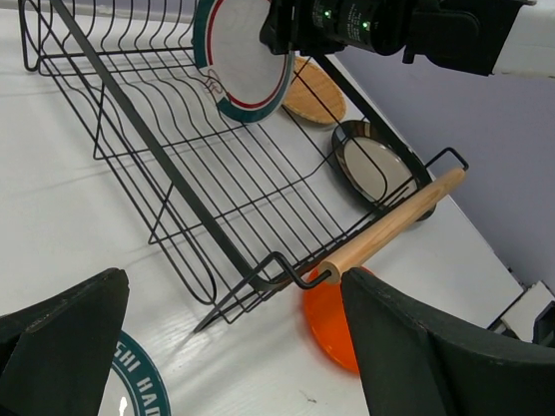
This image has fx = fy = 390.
**Question:** Locate a green-rimmed plate and estimate the distance from the camera (centimeters).
**Answer:** (245, 56), 52 centimetres

